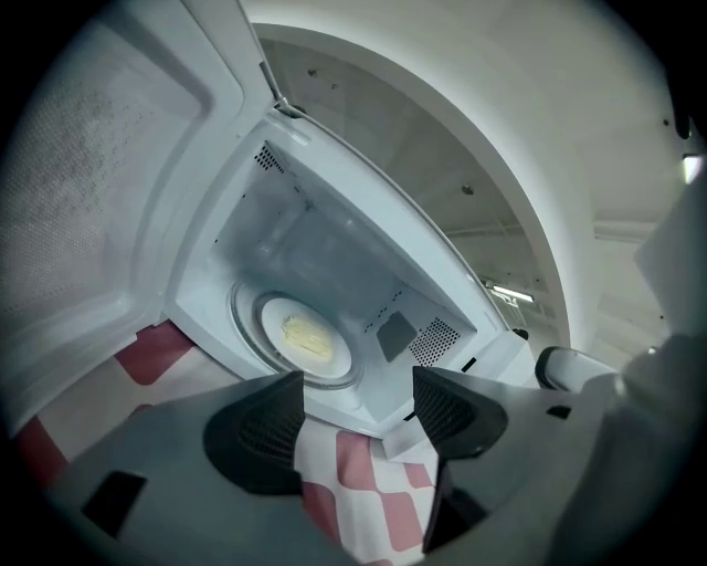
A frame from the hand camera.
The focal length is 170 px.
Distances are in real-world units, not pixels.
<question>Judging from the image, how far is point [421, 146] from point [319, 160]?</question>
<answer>338.6 centimetres.</answer>
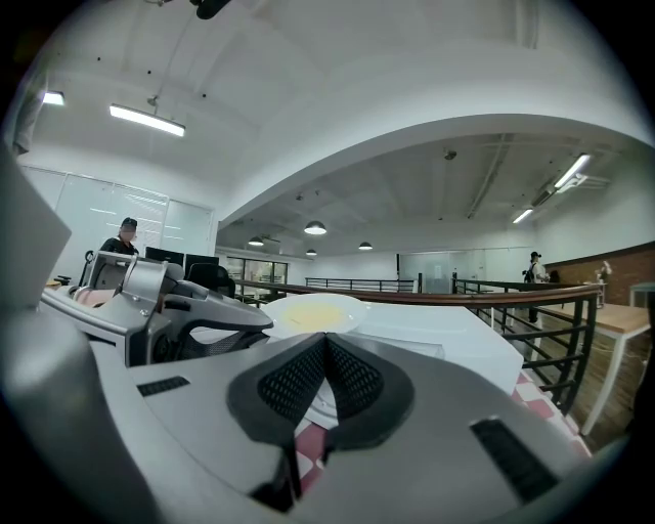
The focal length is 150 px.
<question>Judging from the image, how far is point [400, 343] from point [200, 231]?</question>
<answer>356.0 centimetres.</answer>
